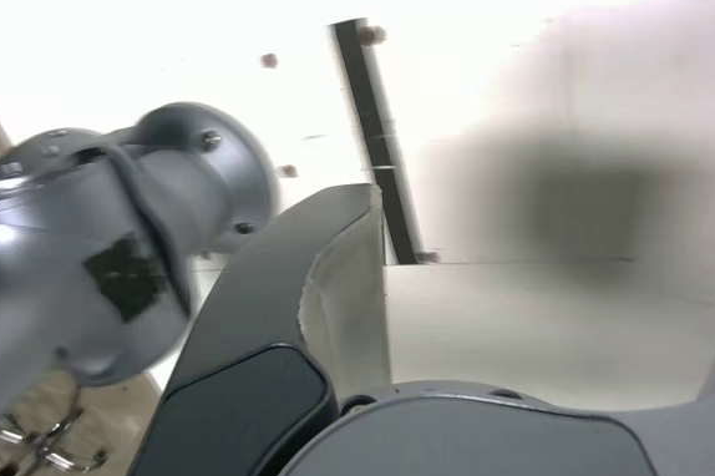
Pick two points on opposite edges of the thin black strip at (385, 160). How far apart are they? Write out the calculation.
Real span ≈ 14.8 cm
Edge pixels: (348, 21), (413, 263)
Span in the image = √((413 - 348)² + (263 - 21)²) = 251 px
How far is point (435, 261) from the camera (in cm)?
30.7
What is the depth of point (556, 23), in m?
0.219
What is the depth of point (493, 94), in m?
0.244
